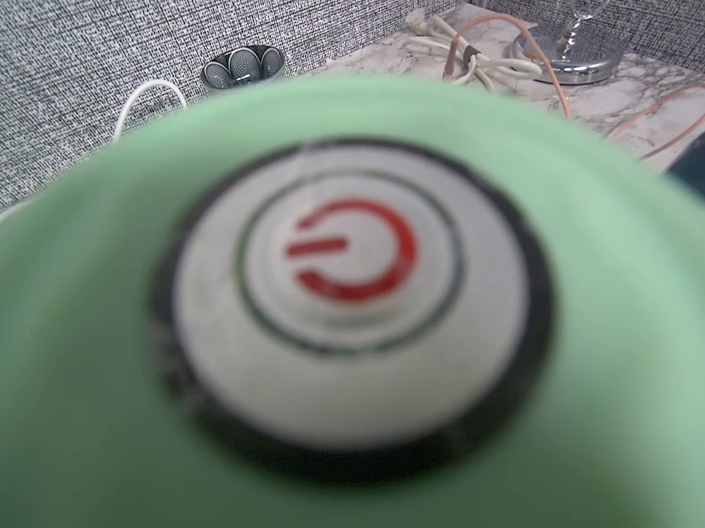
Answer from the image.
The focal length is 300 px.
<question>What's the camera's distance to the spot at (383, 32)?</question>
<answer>55.9 cm.</answer>
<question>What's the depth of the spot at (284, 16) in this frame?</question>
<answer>46.1 cm.</answer>
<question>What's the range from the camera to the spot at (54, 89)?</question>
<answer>37.3 cm.</answer>
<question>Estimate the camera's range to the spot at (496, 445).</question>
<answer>7.6 cm.</answer>
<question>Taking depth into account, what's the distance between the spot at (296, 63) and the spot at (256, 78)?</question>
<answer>12.0 cm.</answer>
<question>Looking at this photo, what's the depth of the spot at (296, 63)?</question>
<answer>50.2 cm.</answer>
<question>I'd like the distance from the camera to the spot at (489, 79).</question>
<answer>41.1 cm.</answer>
